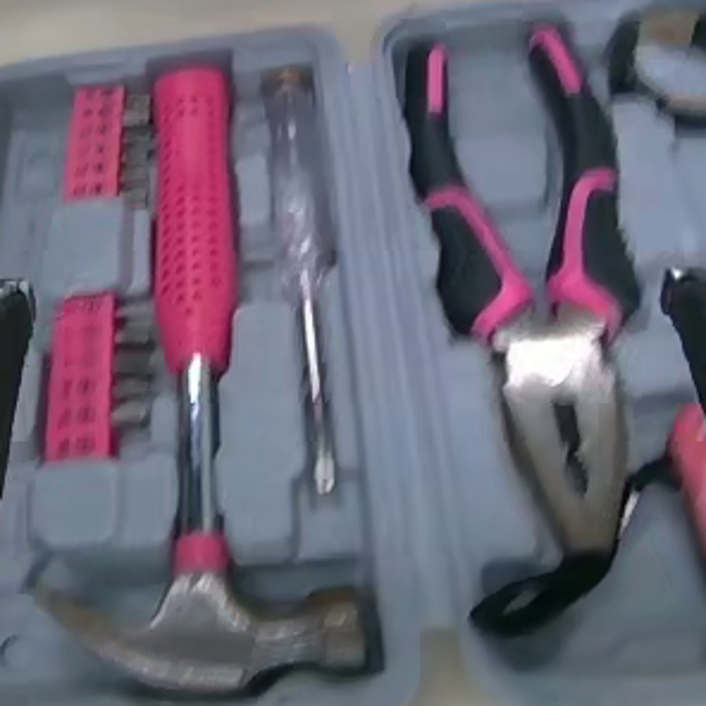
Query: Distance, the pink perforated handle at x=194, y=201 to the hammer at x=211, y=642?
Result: Straight-line distance, the pink perforated handle at x=194, y=201 to the hammer at x=211, y=642: 11.2 centimeters.
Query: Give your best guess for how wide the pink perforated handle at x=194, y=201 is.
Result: Width-wise, the pink perforated handle at x=194, y=201 comes in at 2.1 centimeters.
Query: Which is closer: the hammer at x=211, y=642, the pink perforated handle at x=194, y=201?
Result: Weighing the hammer at x=211, y=642 against the pink perforated handle at x=194, y=201 for camera distance, the nearer is the hammer.
